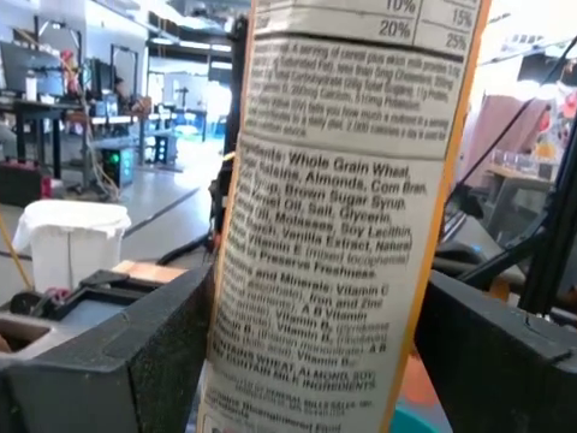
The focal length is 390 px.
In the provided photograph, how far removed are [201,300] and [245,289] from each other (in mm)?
16

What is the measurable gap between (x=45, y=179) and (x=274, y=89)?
12.956ft

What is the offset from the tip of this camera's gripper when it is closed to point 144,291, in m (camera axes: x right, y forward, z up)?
(-0.274, 0.603, -0.120)

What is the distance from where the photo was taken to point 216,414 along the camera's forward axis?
89mm

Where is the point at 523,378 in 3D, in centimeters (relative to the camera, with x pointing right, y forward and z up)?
(3.8, 6.3, -2.6)

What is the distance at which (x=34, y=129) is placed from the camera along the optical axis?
362.2cm

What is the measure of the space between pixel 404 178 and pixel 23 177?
13.192 feet

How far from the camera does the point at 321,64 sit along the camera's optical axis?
0.231 feet

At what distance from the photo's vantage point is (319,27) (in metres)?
0.070

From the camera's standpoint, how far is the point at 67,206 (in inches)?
75.94

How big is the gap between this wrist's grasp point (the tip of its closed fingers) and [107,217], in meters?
2.024

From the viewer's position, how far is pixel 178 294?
0.277ft

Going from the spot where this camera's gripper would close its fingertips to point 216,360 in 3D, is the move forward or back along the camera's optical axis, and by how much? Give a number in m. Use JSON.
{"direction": "back", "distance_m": 0.021}

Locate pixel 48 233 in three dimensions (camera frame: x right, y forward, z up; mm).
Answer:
(-1112, 1745, -81)

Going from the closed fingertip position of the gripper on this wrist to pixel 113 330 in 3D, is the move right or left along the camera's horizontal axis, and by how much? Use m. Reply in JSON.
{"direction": "left", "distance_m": 0.037}

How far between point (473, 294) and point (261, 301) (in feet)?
0.149

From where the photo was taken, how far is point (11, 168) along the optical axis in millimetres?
3289

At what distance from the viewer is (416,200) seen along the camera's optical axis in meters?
0.077

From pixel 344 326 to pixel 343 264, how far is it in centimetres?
1.3

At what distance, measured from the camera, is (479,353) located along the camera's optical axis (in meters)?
0.074

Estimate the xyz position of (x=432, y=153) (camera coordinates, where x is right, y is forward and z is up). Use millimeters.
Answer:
(27, 76, 12)

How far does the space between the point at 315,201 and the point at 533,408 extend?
0.048m
